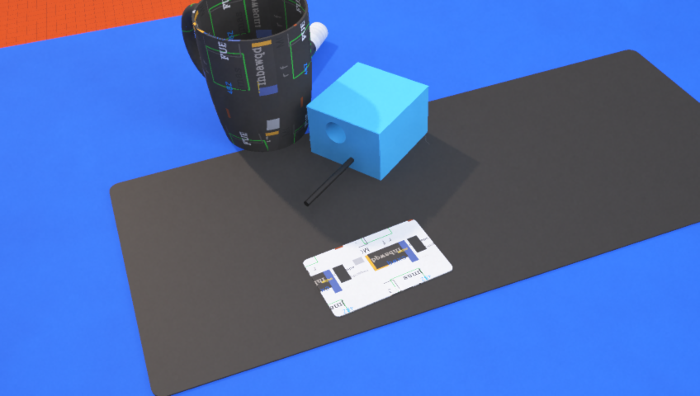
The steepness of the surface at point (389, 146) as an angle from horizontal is 90 degrees.
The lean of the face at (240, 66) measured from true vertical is 1 degree.
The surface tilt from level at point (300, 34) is 90 degrees.
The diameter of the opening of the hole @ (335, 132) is 0.018 m.
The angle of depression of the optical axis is 43 degrees.
